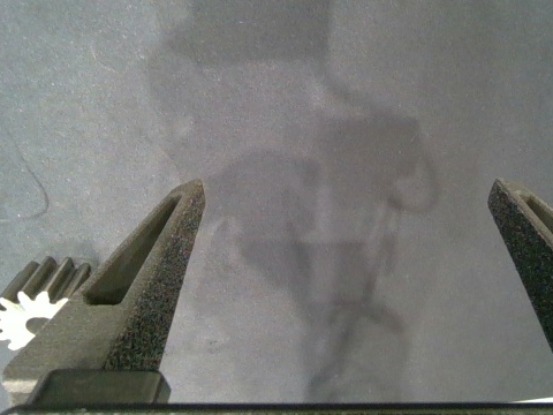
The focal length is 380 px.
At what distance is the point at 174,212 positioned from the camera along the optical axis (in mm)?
107

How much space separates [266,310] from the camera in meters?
0.259

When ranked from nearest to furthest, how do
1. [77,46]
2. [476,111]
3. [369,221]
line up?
[77,46] → [476,111] → [369,221]

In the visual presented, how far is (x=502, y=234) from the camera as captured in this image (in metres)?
0.110

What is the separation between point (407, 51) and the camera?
0.588ft

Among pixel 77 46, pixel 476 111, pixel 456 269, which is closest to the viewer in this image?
pixel 77 46

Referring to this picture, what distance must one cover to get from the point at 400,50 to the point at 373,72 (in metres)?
0.016

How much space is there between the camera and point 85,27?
17.0 cm

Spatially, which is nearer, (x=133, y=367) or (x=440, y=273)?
(x=133, y=367)

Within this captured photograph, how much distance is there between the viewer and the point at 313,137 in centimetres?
19.9

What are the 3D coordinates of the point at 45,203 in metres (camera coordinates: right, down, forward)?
(-0.122, -0.002, 0.210)

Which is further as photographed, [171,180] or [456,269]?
[456,269]

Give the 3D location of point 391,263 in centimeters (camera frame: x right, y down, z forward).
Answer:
(7.7, 3.8, 24.5)

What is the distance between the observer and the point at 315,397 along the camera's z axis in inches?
12.31

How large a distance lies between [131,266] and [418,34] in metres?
0.166

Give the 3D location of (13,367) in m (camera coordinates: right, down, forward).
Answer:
(-0.044, 0.027, 0.068)

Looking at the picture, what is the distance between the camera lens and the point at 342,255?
0.786 feet

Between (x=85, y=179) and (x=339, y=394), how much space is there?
0.842ft

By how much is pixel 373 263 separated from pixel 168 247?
0.176 m

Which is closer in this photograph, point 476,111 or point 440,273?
point 476,111

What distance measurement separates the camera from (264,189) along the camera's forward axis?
0.213m

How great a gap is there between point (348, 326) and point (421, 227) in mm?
94

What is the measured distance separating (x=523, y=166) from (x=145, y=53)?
0.218 m
